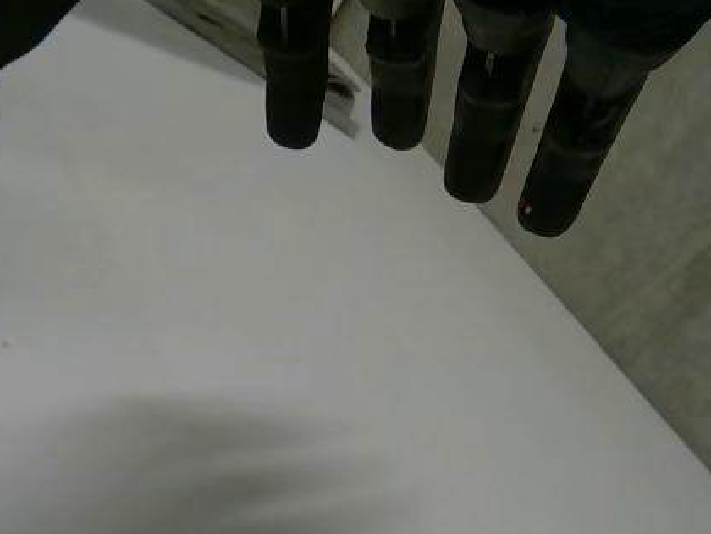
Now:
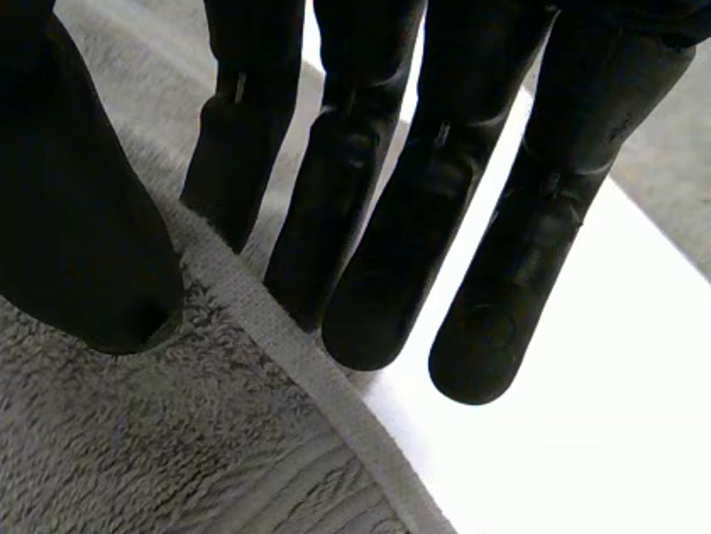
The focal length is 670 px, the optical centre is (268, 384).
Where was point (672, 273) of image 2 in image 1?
[562, 330]
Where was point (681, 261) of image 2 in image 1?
[569, 320]
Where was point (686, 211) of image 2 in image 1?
[573, 280]
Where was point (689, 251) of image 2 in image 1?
[576, 312]
